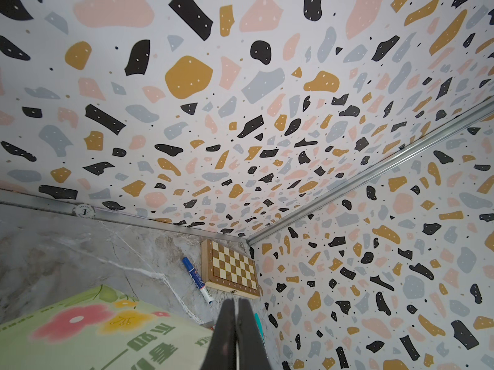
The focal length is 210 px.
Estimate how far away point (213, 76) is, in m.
0.30
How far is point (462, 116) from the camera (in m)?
0.60
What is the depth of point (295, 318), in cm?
74.5
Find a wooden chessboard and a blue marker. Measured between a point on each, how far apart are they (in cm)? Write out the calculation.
Wooden chessboard: pixel (229, 271), depth ≈ 62.6 cm
Blue marker: pixel (190, 267), depth ≈ 53.8 cm
Gap across the image ≈ 10.5 cm
Depth gap = 62.6 - 53.8 = 8.8 cm
Distance = sqrt(gap across the image^2 + depth gap^2) = sqrt(10.5^2 + 8.8^2) = 13.7 cm
